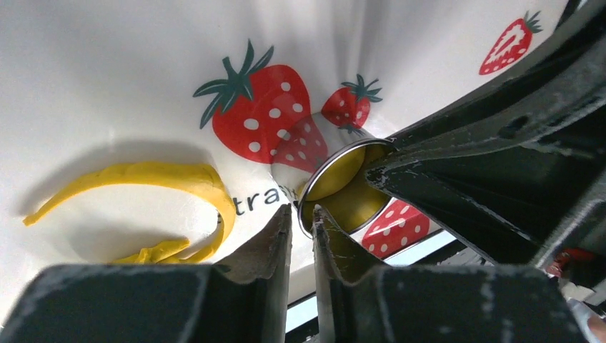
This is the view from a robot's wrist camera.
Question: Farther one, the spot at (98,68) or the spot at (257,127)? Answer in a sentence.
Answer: In terms of distance to the camera, between the spot at (98,68) and the spot at (257,127) the larger belongs to the spot at (257,127).

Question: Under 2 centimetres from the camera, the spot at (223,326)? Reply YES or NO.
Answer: NO

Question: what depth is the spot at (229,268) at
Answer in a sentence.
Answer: As far as I can tell, the spot at (229,268) is 7.2 centimetres from the camera.

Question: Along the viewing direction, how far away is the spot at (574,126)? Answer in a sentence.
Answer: The estimated depth of the spot at (574,126) from the camera is 8.3 centimetres.

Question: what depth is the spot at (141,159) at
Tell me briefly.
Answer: The depth of the spot at (141,159) is 12.6 centimetres.

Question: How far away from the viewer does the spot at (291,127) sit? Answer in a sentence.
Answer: In this image, the depth of the spot at (291,127) is roughly 15.2 centimetres.

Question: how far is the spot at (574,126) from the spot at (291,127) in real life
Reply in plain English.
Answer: Straight-line distance, the spot at (291,127) to the spot at (574,126): 10.7 centimetres.

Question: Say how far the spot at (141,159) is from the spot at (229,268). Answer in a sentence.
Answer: The estimated distance from the spot at (229,268) to the spot at (141,159) is 7.8 centimetres.

